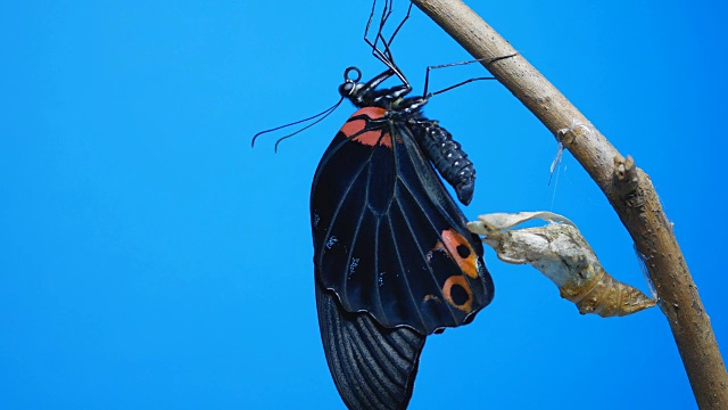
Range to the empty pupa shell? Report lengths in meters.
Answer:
About 0.245 m from the camera.
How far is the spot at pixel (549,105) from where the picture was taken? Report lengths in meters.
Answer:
That's 0.253 m.
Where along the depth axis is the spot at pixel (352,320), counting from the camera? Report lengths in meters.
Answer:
Close to 0.265 m.
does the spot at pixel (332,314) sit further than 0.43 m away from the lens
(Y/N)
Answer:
N.
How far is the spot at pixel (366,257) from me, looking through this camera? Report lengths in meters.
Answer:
About 0.263 m from the camera.
